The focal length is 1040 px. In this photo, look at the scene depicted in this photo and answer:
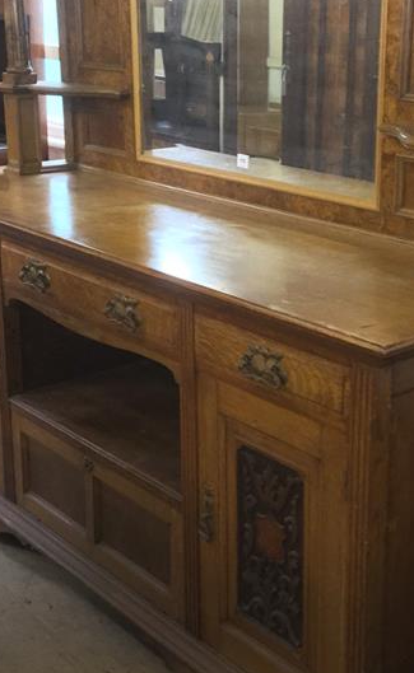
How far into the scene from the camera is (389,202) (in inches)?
78.5

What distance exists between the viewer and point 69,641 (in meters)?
2.35

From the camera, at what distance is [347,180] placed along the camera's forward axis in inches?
82.0

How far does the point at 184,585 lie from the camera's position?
2.07m

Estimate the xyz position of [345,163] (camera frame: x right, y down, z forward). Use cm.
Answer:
(28, -35, 208)

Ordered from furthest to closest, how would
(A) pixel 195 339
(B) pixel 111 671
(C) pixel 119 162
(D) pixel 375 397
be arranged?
(C) pixel 119 162, (B) pixel 111 671, (A) pixel 195 339, (D) pixel 375 397

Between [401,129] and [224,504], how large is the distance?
75cm

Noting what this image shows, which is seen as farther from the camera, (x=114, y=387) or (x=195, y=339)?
(x=114, y=387)

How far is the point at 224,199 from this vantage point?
7.83ft

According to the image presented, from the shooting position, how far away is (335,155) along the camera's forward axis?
210 centimetres

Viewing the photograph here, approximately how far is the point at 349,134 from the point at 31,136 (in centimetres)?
105

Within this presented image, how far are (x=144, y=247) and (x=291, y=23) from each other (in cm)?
57

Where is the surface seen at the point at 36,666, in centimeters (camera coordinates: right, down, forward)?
(-37, 71, 226)

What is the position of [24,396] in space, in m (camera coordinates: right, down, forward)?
(-0.44, 0.15, 2.53)

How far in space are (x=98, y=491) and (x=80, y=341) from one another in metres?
0.49

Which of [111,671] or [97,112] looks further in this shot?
[97,112]

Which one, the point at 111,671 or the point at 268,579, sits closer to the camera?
the point at 268,579

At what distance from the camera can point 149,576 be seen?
7.20 ft

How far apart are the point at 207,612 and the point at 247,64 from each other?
117 centimetres

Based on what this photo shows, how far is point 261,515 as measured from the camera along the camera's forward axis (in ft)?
6.06

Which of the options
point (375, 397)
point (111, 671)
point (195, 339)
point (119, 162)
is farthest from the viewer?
point (119, 162)

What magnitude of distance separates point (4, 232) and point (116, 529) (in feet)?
2.34

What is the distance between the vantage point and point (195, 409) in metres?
1.91
